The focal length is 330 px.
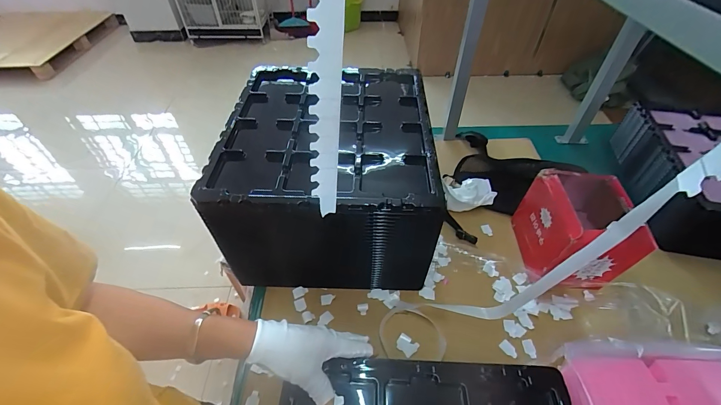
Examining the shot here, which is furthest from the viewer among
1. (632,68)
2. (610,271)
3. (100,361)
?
(632,68)

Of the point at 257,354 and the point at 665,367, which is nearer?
the point at 257,354

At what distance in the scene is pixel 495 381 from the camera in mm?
397

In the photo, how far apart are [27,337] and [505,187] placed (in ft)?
2.250

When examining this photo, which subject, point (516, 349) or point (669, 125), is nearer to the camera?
point (516, 349)

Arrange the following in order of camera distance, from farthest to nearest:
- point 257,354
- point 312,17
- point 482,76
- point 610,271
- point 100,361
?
1. point 482,76
2. point 610,271
3. point 257,354
4. point 312,17
5. point 100,361

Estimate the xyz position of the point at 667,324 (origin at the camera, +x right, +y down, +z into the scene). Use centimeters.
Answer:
(48.5, 19.3, 52.0)

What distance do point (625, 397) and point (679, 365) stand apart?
8.7cm

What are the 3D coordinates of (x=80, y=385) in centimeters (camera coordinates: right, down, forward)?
(-15.2, 10.0, 17.9)

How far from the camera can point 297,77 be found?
657 millimetres

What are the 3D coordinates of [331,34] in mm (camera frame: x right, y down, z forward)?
(-22, -129, 253)

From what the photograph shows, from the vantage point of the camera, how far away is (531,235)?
58.4cm

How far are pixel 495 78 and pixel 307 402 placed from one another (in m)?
2.608

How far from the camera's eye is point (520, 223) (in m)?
0.615

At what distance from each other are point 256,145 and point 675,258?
75.6cm

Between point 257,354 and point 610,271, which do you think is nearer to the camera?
point 257,354

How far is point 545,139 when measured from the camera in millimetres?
847

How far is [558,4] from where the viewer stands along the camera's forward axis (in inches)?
74.58

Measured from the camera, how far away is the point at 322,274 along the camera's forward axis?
57.6cm

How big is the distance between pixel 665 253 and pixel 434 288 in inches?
16.65

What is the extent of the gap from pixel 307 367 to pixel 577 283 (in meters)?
0.456

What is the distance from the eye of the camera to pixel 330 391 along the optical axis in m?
0.384

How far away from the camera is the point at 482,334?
523 millimetres
